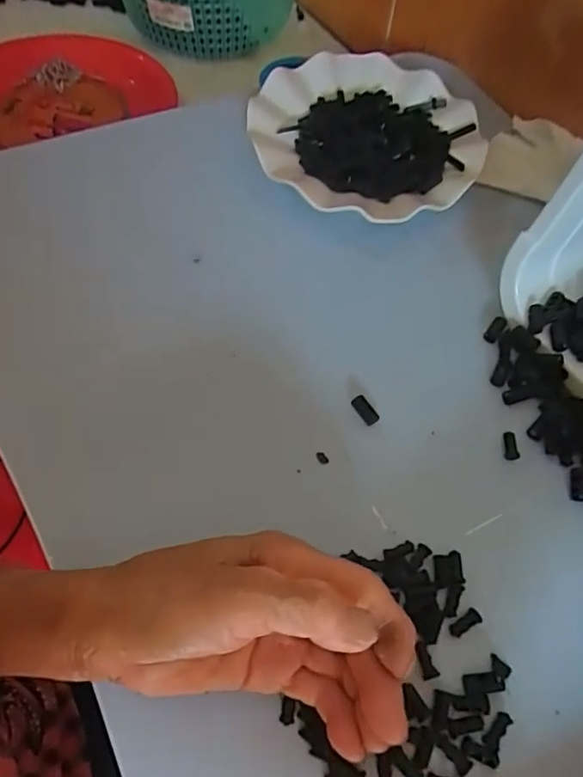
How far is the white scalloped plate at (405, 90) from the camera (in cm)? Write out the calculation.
Edge pixels: (251, 142), (488, 142)
Physical size ≈ 18.4 cm
Size in the image = 488 − 251 = 237 px
Focal length ≈ 550 px
Depth = focal length × physical size ÷ size in the image = 550 × 18.4 ÷ 237 = 42.7 cm
